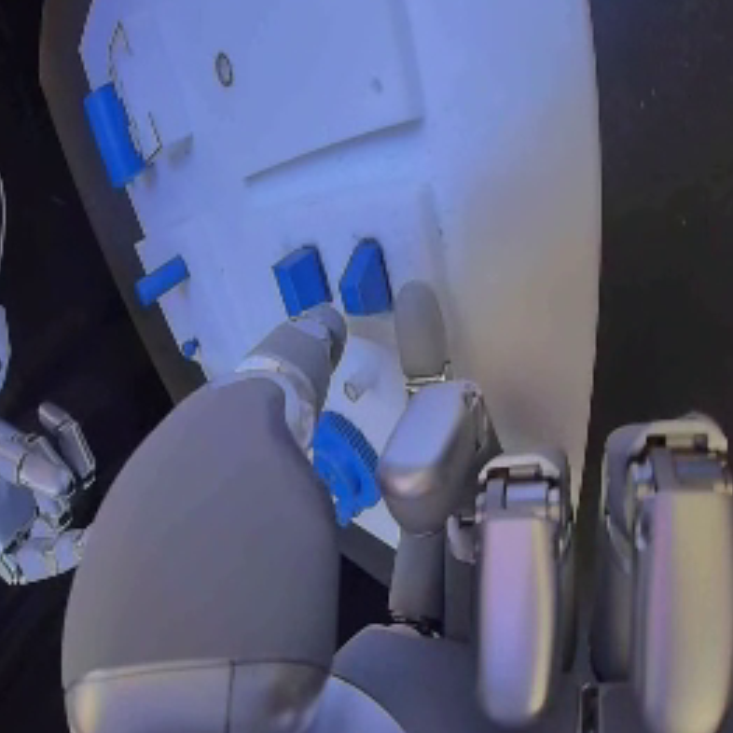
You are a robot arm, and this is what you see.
The distance from the camera to point x=583, y=197 is 3.6 in.
The depth of point x=518, y=278 is 4.6 in.
Along the camera's viewing axis, point x=152, y=116 is 7.2 in out.
From where the picture was taken, point x=90, y=74 is about 10.5 in away.
The scene depth at point x=365, y=272 is 5.2 in.
A string stretched from point x=518, y=278 to point x=412, y=54 would measure 2.6 in.
